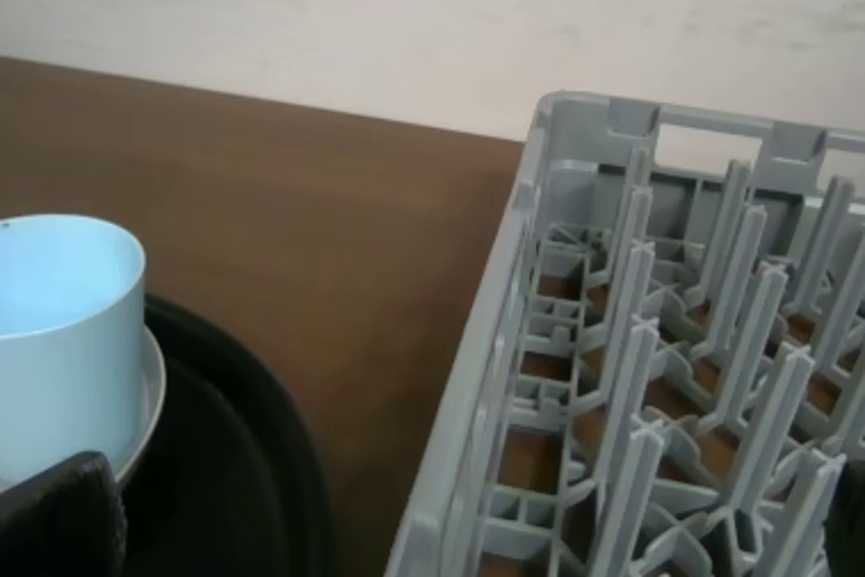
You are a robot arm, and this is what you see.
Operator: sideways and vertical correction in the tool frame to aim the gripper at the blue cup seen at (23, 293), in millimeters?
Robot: left by 186 millimeters / down by 81 millimeters
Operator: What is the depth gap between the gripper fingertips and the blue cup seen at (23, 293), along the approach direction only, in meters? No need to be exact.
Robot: 0.19 meters
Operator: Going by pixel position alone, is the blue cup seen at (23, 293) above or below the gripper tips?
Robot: above
